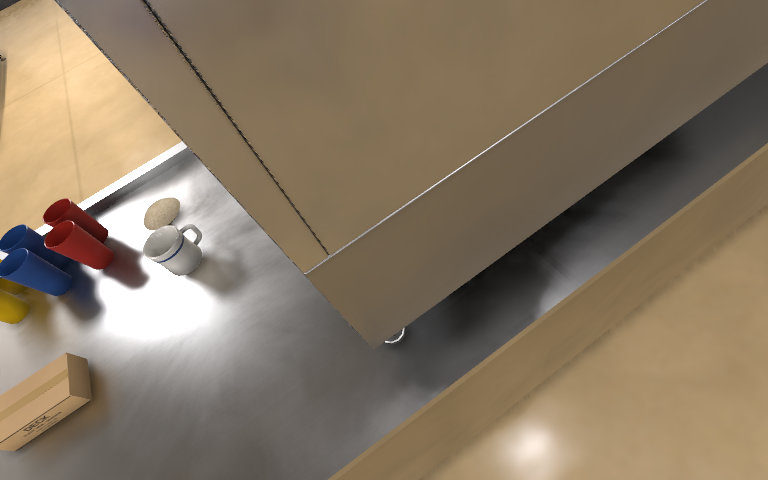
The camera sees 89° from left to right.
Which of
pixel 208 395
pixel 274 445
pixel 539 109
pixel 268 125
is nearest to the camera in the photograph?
pixel 268 125

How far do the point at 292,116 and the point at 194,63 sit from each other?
0.212ft

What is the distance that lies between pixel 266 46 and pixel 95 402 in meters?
0.839

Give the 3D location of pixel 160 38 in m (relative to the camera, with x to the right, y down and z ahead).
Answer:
(-0.108, -0.098, 0.188)

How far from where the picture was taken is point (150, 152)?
2.709m

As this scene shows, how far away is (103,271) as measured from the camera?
0.940m

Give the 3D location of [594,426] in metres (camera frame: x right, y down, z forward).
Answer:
(0.674, 0.597, 1.244)

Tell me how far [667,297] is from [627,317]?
162 mm

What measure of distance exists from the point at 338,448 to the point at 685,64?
72.3 centimetres

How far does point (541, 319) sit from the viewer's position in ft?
2.123

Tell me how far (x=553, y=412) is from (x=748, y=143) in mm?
957

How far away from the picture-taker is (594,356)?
1350mm

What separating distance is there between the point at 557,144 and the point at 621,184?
1.157ft

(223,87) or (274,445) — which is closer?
(223,87)

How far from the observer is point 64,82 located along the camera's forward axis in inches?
146.12

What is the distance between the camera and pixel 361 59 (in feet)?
0.828

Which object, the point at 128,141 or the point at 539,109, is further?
the point at 128,141

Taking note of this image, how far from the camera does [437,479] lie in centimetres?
127.1

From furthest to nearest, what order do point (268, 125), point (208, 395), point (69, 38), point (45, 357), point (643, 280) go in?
1. point (69, 38)
2. point (643, 280)
3. point (45, 357)
4. point (208, 395)
5. point (268, 125)

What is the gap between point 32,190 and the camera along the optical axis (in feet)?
9.264

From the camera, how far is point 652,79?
481 millimetres

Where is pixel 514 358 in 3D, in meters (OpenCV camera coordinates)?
(0.265, 0.241, 0.788)

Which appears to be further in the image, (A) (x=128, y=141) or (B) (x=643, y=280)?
(A) (x=128, y=141)
